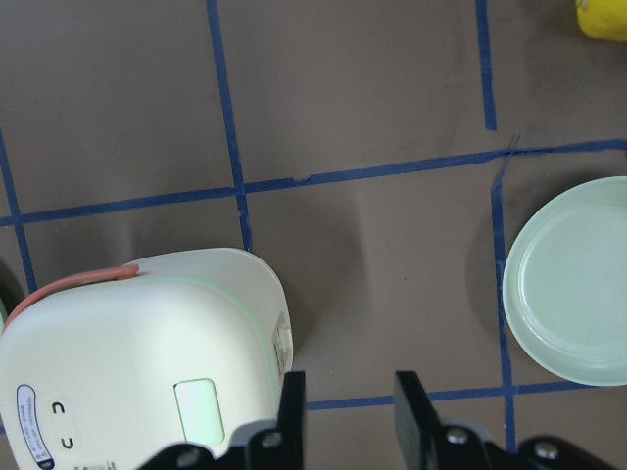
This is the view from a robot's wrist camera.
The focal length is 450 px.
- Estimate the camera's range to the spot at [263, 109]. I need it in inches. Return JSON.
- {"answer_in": 15.4}
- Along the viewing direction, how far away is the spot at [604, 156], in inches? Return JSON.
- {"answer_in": 15.1}
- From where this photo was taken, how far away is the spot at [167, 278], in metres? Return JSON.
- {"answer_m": 0.291}
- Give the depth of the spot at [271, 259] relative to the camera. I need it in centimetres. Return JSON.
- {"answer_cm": 42.1}
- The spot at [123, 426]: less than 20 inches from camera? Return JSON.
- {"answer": true}
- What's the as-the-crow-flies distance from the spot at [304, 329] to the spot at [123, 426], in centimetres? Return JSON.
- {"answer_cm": 18.8}
